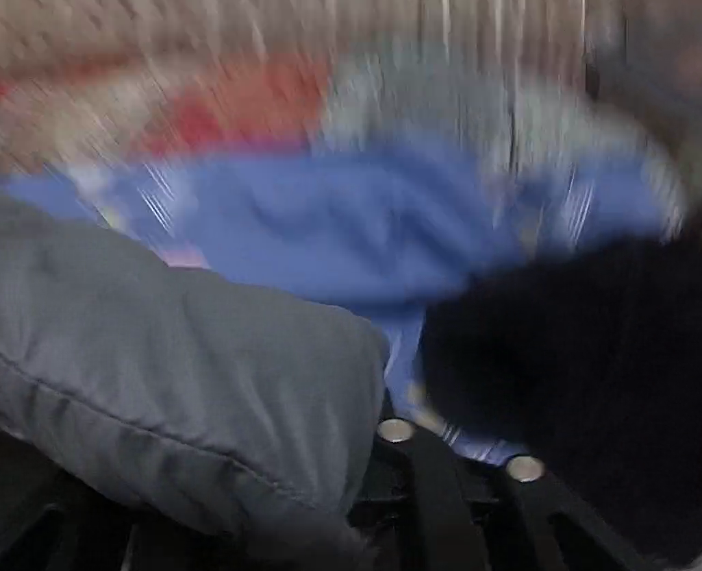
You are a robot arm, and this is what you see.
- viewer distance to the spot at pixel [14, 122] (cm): 57.5
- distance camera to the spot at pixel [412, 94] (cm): 60.8
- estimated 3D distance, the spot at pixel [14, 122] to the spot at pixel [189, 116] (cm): 39.6
